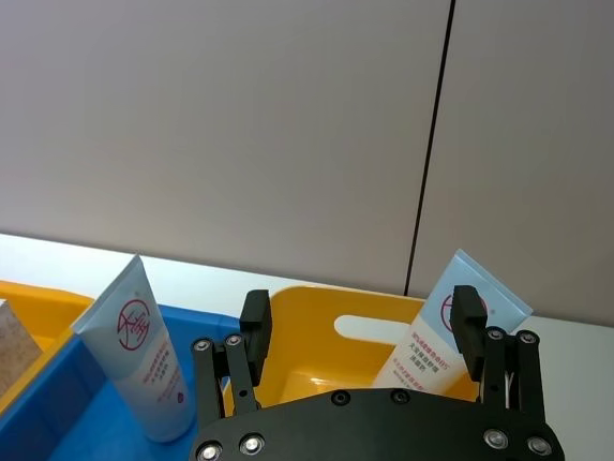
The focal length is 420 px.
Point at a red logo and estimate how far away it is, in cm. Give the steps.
Pixel: (134, 316)
Edges: (129, 350), (137, 299)
Size in the image = √((137 - 129)² + (350 - 299)²) = 52 px
Physical size ≈ 3.6 cm
Distance = focal length × physical size / size in the image = 420 × 3.6 / 52 = 29.1 cm
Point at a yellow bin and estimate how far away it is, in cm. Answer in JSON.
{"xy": [311, 359], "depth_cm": 43.2}
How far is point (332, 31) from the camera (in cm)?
34.4
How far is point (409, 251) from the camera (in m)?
0.488
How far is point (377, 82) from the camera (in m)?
0.365
